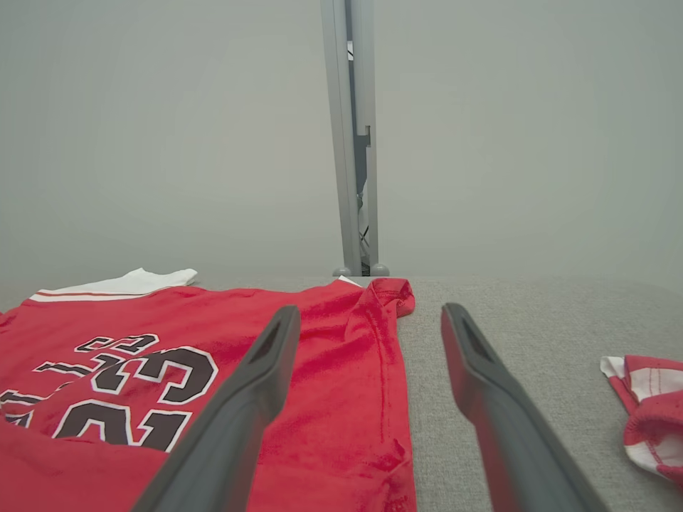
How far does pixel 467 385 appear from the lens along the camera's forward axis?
7.9 cm

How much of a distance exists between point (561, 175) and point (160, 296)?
63.8 cm

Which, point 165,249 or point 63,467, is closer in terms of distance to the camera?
point 63,467

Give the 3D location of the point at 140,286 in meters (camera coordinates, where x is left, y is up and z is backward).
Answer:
(0.244, -0.038, -0.439)

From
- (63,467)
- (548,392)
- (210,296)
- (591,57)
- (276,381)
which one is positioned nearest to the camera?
(276,381)

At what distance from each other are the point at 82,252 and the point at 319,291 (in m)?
0.682

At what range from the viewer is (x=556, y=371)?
9.37 inches

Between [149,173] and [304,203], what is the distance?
29.3 cm

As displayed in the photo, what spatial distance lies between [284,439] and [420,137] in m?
0.549

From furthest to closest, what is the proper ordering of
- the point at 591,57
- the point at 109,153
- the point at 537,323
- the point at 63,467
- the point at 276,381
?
1. the point at 109,153
2. the point at 591,57
3. the point at 537,323
4. the point at 63,467
5. the point at 276,381

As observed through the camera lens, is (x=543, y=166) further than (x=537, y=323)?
Yes

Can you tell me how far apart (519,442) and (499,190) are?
636mm

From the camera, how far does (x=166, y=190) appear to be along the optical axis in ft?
2.283

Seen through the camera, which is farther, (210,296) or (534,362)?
(210,296)

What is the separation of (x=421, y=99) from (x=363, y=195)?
0.617 ft

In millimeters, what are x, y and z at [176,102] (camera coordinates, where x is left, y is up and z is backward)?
(283, 264, -635)

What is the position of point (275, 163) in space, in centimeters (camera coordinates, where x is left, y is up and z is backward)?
(11.9, 16.7, -65.5)

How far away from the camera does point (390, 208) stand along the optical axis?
67.1 cm

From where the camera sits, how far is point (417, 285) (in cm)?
37.5

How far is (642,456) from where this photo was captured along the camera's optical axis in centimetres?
16.6

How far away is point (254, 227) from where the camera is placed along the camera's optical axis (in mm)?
705

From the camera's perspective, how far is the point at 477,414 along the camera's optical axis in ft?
0.242

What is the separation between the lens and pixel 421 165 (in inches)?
24.88
